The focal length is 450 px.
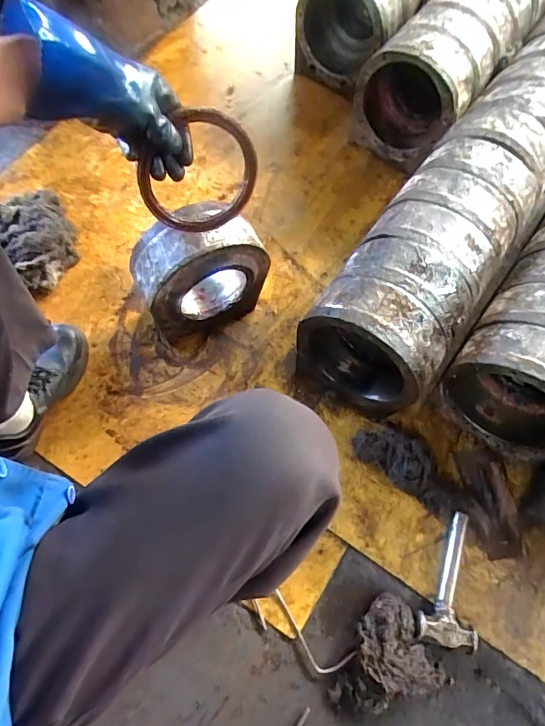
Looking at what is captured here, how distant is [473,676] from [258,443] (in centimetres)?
65.4

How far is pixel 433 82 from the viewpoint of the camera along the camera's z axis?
2.966 feet

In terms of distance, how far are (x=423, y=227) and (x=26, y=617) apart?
28.57 inches

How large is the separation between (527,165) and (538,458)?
1.645 feet

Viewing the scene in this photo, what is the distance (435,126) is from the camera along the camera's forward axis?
0.964m

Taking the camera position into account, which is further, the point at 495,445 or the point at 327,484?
the point at 495,445

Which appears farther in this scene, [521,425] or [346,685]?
[521,425]

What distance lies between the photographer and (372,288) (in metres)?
0.693

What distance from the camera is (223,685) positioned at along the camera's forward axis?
653 millimetres

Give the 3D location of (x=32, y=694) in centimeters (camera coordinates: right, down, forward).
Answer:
(-17.4, 24.1, 30.4)

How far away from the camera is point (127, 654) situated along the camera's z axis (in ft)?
1.029

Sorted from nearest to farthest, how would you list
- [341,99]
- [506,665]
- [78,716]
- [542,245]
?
[78,716] → [506,665] → [542,245] → [341,99]

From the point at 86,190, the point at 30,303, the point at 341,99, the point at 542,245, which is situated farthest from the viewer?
the point at 341,99

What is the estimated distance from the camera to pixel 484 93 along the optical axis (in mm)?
927

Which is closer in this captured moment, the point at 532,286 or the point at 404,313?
the point at 404,313

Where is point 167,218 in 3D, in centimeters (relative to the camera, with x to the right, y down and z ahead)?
(-13.9, -18.9, 60.7)

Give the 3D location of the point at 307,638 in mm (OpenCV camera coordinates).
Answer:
(55, 437, 690)

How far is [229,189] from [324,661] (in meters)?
0.883

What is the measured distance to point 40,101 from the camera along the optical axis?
41.8cm

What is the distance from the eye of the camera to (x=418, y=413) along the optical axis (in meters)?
0.878

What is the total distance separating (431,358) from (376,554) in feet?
1.117

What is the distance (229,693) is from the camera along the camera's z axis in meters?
0.650

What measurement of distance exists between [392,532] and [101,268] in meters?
0.722
